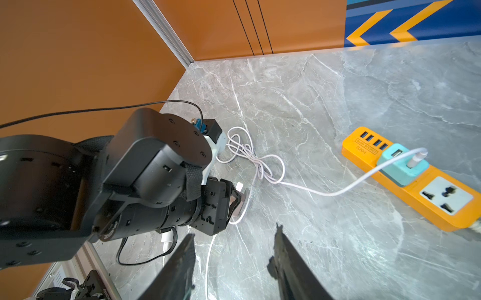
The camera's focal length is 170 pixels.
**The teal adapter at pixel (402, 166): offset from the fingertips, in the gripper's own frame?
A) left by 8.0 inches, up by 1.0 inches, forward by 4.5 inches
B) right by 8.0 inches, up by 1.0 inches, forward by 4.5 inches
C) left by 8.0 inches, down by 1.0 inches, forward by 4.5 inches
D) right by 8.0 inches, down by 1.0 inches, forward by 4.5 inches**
D

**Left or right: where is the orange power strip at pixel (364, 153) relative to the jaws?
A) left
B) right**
B

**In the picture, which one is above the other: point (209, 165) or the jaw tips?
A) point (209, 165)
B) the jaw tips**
A

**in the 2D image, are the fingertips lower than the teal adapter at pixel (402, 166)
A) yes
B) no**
A

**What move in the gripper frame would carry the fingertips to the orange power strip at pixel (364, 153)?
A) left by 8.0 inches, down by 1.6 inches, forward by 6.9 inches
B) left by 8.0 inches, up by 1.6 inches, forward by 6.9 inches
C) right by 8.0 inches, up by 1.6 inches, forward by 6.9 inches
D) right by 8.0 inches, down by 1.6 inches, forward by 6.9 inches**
D

